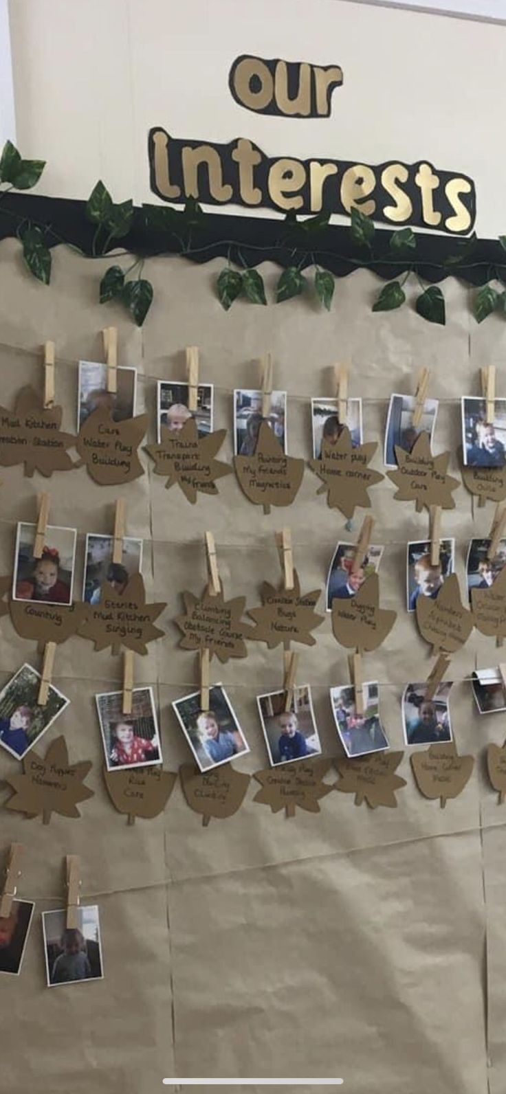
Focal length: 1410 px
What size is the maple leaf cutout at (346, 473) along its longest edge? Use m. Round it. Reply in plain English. 0.1 m.
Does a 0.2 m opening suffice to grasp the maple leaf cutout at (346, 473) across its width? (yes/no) Yes
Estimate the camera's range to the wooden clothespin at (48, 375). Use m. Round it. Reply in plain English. Estimated at 1.5 m.
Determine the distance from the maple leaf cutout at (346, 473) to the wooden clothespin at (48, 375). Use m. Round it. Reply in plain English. Around 0.3 m.
